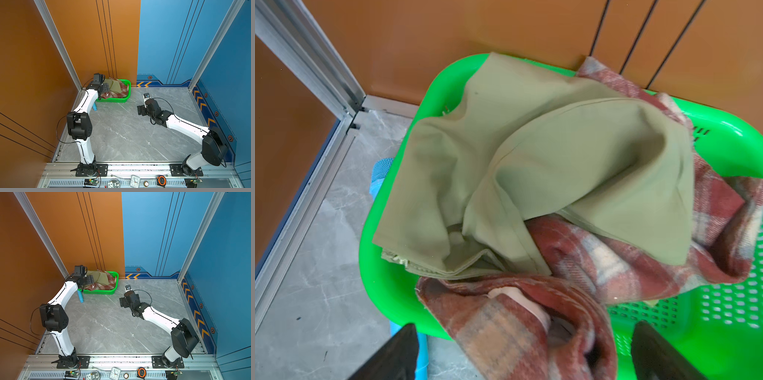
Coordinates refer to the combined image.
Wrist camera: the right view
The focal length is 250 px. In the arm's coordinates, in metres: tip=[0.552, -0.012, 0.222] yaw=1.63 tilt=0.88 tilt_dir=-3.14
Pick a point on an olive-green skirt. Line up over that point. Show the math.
Olive-green skirt: pixel (545, 162)
Where the gripper would land: (516, 328)
Offset right in the picture: about 0.023 m
Offset up in the picture: about 0.116 m
Picture right, in the arm's axes = (cos(yaw), sin(yaw)) = (cos(1.63), sin(1.63)) = (-0.059, 0.998)
Picture up, in the arm's axes = (-sin(yaw), cos(yaw)) = (-0.998, -0.059)
Move = offset right * picture right + offset up * picture up = 0.023 * (-0.059, 0.998) + 0.116 * (-0.998, -0.059) = (-0.117, 0.016) m
New position = tip + move = (0.552, -0.012) + (-0.117, 0.016) = (0.435, 0.004) m
Distance to move = sqrt((-0.117)^2 + 0.016^2) = 0.118 m
Already lined up (within 0.02 m)? 0.118 >= 0.02, so no
